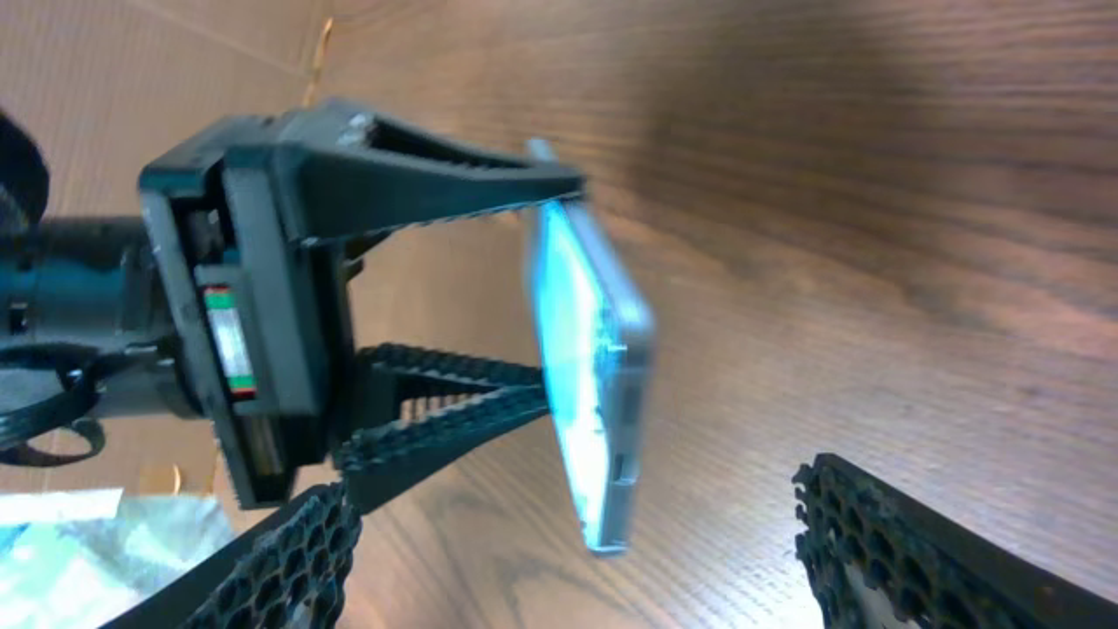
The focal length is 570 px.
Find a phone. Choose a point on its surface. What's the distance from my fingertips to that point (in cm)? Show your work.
Where the fingertips would meet: pixel (552, 519), depth ≈ 9.5 cm
Phone: pixel (596, 325), depth ≈ 11.8 cm
Ahead = object depth − fingertip depth = 11.8 − 9.5 = 2.3 cm
Right of the fingertips ≈ 0.9 cm
Down from the fingertips ≈ -3.2 cm
Distance = √(ahead² + right² + down²) = √(2.3² + 0.9² + (-3.2)²) = 4.0 cm
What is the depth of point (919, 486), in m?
0.211
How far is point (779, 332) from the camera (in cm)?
25.8
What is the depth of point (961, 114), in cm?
22.1
